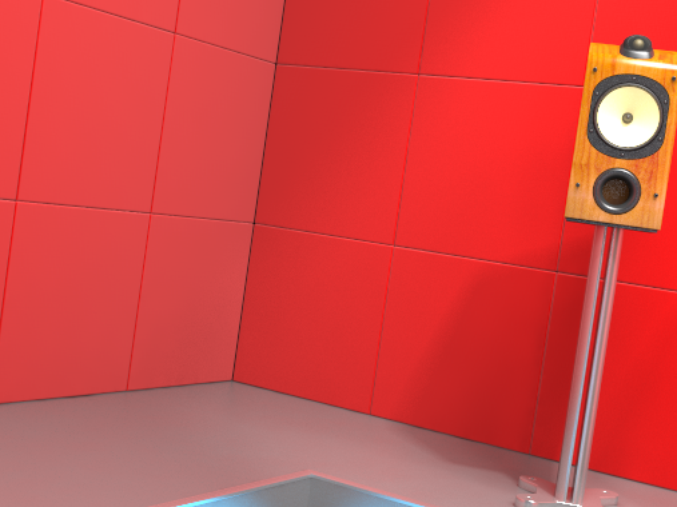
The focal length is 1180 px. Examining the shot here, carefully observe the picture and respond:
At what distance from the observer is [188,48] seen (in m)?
3.30

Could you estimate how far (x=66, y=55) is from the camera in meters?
2.90

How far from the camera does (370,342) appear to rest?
3.47m

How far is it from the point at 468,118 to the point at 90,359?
1.23 meters

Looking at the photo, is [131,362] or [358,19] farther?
[358,19]

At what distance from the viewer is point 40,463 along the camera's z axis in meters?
2.39

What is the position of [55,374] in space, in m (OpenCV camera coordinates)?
(-0.73, 0.31, 3.04)

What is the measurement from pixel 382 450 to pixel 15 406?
3.01 feet

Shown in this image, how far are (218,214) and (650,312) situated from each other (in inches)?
50.6

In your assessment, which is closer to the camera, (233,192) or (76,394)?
(76,394)

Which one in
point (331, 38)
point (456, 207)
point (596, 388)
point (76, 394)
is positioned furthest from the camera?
point (331, 38)

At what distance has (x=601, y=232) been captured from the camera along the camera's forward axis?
2597 mm

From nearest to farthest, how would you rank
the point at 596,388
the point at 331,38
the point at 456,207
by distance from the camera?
the point at 596,388
the point at 456,207
the point at 331,38

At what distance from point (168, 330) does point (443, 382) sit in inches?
31.6

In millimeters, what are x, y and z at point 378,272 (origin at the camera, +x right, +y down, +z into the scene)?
(117, 57, 3461)

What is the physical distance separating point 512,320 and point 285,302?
744 millimetres

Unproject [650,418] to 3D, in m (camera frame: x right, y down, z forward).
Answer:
(0.80, 0.42, 3.04)

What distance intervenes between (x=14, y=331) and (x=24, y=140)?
47cm

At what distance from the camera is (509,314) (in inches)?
128

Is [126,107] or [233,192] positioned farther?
[233,192]

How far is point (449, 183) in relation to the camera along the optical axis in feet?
11.0

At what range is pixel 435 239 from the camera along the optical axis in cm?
337

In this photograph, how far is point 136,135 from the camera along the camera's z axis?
3.17 meters
